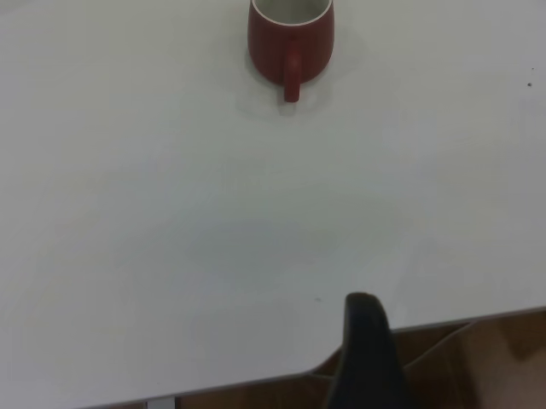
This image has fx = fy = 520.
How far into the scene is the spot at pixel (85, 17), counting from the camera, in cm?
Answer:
It's roughly 61.1cm from the lens.
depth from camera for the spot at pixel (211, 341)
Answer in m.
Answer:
0.455m or so.
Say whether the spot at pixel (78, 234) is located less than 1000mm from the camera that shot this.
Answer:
Yes.
